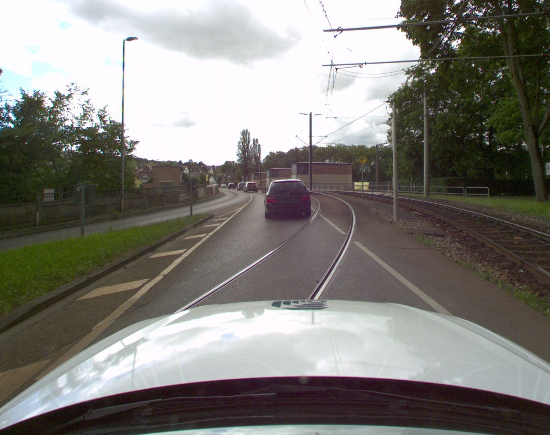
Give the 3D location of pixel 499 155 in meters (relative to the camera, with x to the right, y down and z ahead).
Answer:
(20.84, -5.63, 29.47)

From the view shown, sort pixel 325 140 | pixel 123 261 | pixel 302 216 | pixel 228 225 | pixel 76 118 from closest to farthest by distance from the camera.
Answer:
1. pixel 123 261
2. pixel 302 216
3. pixel 228 225
4. pixel 76 118
5. pixel 325 140

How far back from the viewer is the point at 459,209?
1467 centimetres

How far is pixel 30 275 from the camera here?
5262mm

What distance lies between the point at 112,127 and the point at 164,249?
46.3 feet

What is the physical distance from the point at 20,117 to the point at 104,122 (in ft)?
16.6

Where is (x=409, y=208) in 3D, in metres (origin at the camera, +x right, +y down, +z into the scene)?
(7.04, -0.49, 17.12)

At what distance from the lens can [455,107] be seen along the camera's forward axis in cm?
2721

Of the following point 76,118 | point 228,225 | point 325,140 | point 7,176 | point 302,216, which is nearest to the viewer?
point 302,216

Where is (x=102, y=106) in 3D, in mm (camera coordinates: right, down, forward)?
(-10353, -6629, 20258)

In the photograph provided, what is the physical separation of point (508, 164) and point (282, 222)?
25982mm

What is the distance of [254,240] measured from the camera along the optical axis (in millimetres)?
8788

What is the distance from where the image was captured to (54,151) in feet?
51.0

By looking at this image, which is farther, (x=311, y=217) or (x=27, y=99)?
(x=27, y=99)

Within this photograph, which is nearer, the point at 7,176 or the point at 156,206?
the point at 7,176

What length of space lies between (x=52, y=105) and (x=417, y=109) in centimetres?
2758

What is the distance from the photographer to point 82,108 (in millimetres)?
18999

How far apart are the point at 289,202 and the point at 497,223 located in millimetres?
6862

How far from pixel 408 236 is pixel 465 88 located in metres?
13.6

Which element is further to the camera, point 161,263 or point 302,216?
point 302,216

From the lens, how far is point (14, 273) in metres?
5.43

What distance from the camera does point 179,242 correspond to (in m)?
9.27

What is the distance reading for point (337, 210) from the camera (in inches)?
601
